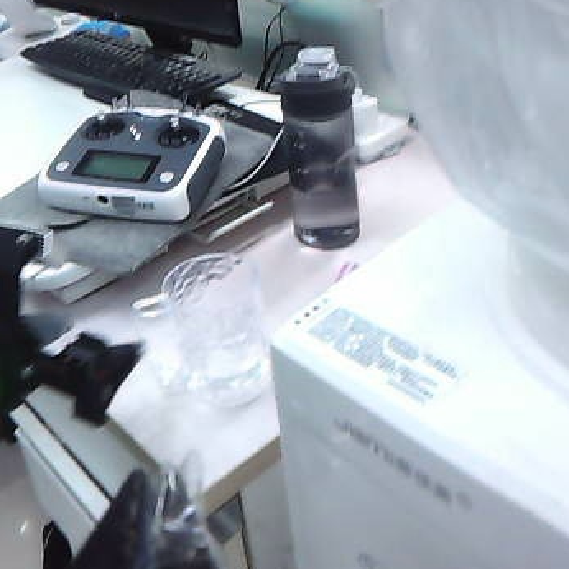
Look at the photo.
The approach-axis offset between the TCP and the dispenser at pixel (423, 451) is 0.131 m.
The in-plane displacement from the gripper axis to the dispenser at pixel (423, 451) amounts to 0.085 m to the right and 0.156 m down.
